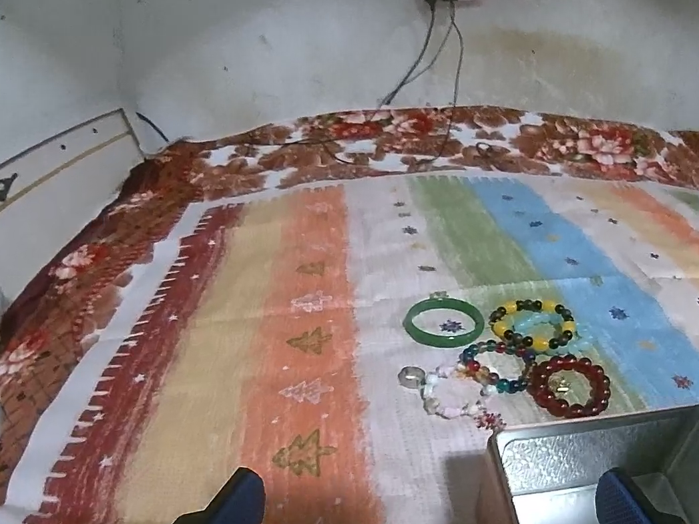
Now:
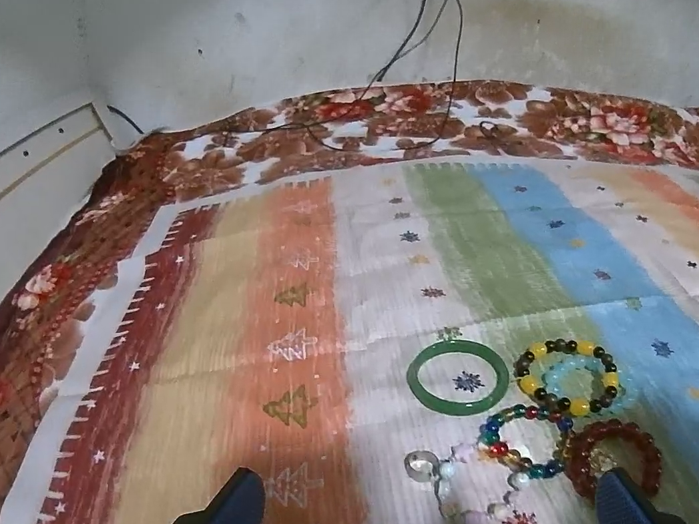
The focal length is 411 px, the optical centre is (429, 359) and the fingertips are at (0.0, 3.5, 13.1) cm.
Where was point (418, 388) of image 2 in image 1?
[411, 329]
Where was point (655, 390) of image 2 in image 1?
[609, 339]
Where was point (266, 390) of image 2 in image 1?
[289, 330]
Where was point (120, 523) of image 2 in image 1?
[156, 423]
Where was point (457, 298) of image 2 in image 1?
[448, 273]
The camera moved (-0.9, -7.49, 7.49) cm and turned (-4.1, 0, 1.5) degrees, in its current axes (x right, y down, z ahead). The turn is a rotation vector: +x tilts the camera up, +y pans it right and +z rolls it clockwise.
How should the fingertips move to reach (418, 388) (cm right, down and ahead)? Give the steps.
Match in image 1: (411, 329)
Lens distortion: small
Without the rotation = (411, 329) rotated by (4.1, 0, -1.5) degrees = (410, 300)
Shift in y = 300 − 388 = -88 px
Pixels from centre = 300 − 359 = -59 px
Depth = (focal length × move down − pixels from centre × move ahead) / shift = (411 × (-7.49) − (-59) × 7.49) / (-88) = (-3078.39 − (-441.91)) / (-88) = -2636.48 / (-88) = 30.0 cm
Right of the camera = (x − centre x) × depth / focal length = (418 − 429) × 30.0 / 411 = -0.8 cm
Down from the camera = (y − centre y) × depth / focal length = (388 − 359) × 30.0 / 411 = 2.1 cm
Offset = (right, down, depth) − fingertips = (-0.8, 2.1, 30.0) − (0.0, 3.5, 13.1) = (-0.8, -1.4, 16.9) cm
Between the fingers? no
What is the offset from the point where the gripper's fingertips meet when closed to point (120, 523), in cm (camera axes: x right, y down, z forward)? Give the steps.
Match in image 1: (156, 423)
Lens distortion: too large to triangulate
Depth by eye ≈ 20.4 cm
Right of the camera ≈ -21.1 cm
Down from the camera ≈ 11.2 cm
Offset = (right, down, depth) − fingertips = (-21.1, 11.2, 20.4) − (0.0, 3.5, 13.1) = (-21.1, 7.7, 7.3) cm
Between the fingers? no
